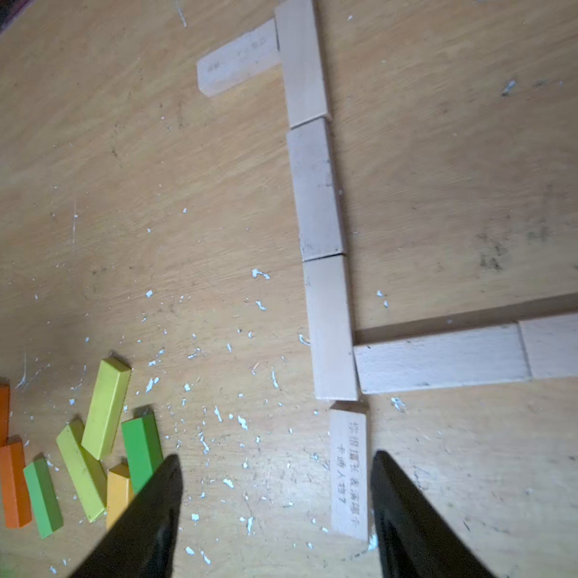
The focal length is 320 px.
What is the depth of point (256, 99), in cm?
26.2
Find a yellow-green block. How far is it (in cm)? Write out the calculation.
Position in the image: (114, 374)
Edge pixels: (94, 456), (117, 359)
Apparent span = sqrt((117 - 94)^2 + (456 - 359)^2) = 100 px
Physical span: about 9.5 cm
Distance = focal length * physical span / apparent span = 320 * 9.5 / 100 = 30.4 cm
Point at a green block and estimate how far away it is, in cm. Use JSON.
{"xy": [46, 512], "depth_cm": 35.4}
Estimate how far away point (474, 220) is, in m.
0.192
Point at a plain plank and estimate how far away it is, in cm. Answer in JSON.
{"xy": [473, 356], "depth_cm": 17.9}
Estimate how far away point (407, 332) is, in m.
0.207
